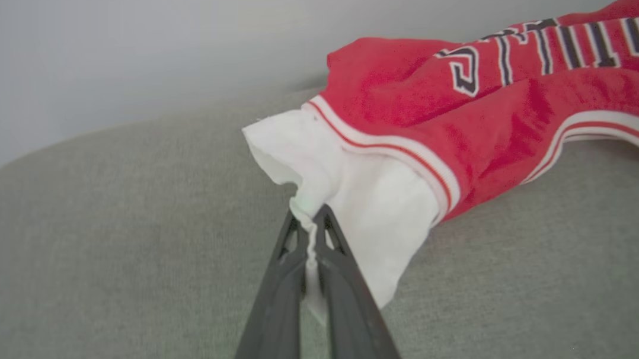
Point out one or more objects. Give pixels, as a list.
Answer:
- garment [467, 109]

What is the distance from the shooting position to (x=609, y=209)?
0.206 meters

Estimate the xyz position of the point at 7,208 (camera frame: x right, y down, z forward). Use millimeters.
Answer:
(-294, 28, 255)

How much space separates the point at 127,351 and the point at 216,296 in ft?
0.222

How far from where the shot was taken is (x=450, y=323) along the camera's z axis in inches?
7.07

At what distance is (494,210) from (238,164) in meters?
0.201

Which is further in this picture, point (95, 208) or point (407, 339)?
point (95, 208)

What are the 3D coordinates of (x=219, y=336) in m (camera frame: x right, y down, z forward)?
(-0.065, 0.101, 0.188)

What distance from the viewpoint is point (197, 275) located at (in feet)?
0.679

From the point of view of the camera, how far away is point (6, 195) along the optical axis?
0.258 meters

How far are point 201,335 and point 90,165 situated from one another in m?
0.194

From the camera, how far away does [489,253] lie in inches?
7.75

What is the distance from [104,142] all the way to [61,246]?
0.338 feet

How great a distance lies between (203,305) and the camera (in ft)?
0.647

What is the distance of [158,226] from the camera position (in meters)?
0.227

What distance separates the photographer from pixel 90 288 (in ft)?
0.693

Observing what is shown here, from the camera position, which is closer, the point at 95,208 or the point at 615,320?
the point at 615,320
